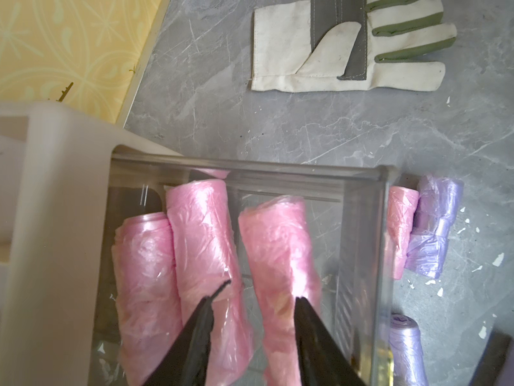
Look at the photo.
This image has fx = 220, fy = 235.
Tell me whether the hand should shift up or down, as the wrist camera sees it, to point at the pink roll at column 198, row 211. -> Up.
Work out how far the gripper fingertips are from the stored lilac roll at column 439, row 190. Use mm. -> 256 millimeters.
how much further forward from the gripper tips to the pink roll at column 198, row 211
Use mm. -> 44 millimeters.
Sideways, where's the pink roll at column 198, row 211 compared to the fingertips? Use mm. -> 30 millimeters to the left.
